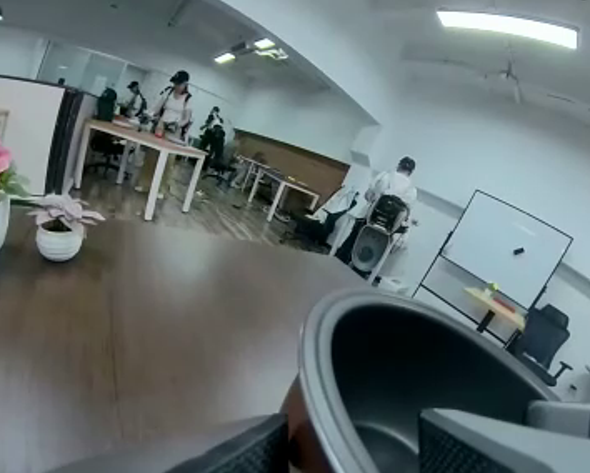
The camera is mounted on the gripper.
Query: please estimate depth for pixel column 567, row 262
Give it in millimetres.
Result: 1625 mm
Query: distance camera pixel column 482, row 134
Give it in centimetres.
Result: 251.0 cm
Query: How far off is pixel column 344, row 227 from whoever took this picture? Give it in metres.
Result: 3.341 m
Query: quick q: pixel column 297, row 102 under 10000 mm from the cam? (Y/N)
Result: Y
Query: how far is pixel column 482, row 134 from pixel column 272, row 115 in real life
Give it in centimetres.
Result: 460.0 cm
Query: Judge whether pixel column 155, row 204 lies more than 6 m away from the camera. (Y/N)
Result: N
